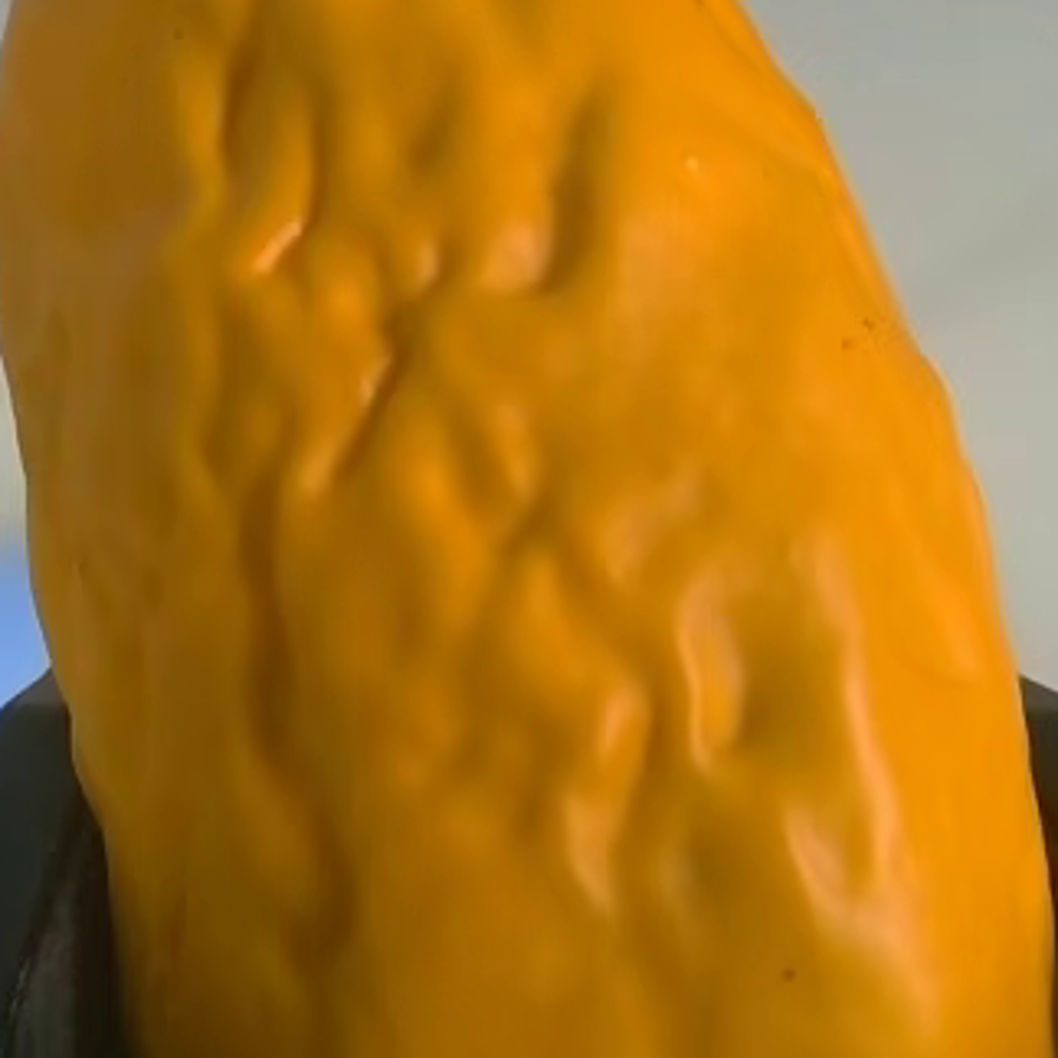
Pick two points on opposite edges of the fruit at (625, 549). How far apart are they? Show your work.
Actual size ≈ 4.7 cm
Edges: (51, 641), (973, 494)
Apparent size = √((973 − 51)² + (641 − 494)²) = 934 px
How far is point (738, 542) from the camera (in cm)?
5.7
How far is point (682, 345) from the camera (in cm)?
5.8
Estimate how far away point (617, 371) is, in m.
0.057
